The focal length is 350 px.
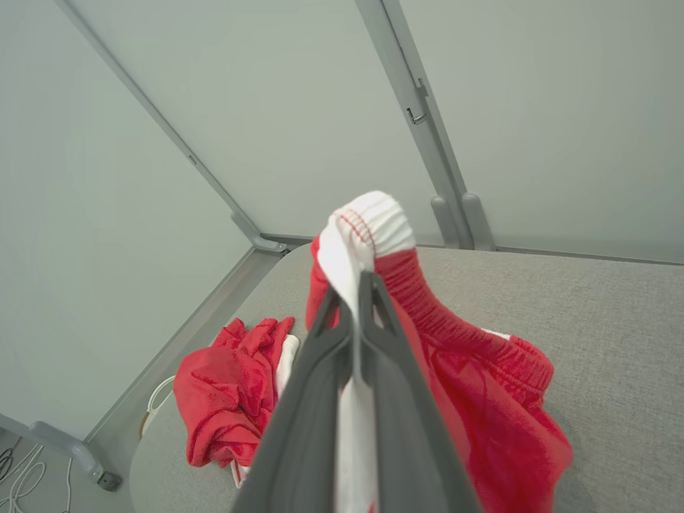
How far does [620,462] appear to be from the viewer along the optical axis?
0.219m

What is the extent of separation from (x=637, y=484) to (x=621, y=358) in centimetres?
9.2

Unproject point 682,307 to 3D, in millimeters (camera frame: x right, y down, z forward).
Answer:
(278, 42, 275)

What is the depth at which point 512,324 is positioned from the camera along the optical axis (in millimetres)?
324

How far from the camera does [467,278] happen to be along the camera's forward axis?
15.42 inches

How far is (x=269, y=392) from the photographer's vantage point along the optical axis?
385 millimetres

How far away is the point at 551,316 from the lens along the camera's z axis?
12.41 inches

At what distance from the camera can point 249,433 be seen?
338mm

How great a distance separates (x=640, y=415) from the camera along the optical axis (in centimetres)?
23.2

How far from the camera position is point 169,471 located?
1.273 feet

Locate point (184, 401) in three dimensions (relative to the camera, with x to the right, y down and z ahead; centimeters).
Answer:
(-16.4, 15.2, 36.5)

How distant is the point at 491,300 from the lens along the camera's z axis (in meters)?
0.355

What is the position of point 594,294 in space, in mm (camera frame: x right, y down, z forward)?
(231, 35, 315)
